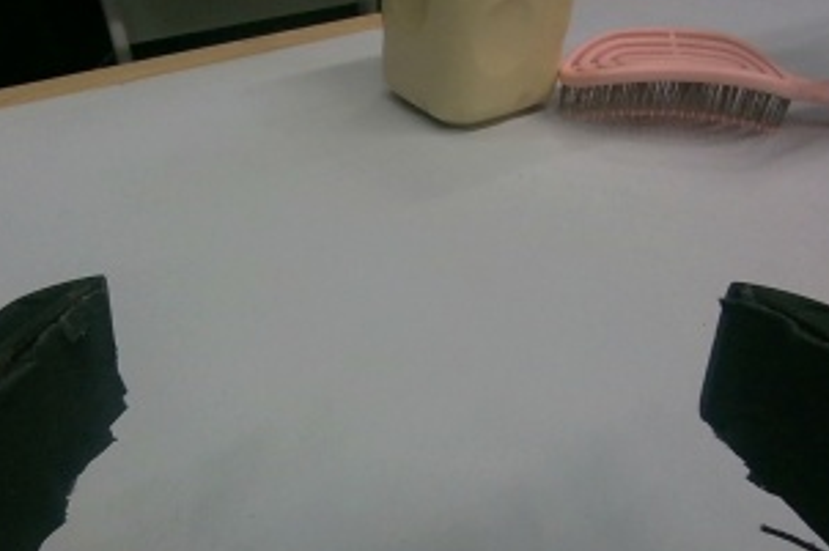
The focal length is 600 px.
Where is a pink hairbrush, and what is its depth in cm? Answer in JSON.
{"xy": [646, 75], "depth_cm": 30.6}
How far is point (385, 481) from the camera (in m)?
0.166
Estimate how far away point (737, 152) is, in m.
0.302
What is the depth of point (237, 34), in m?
1.734
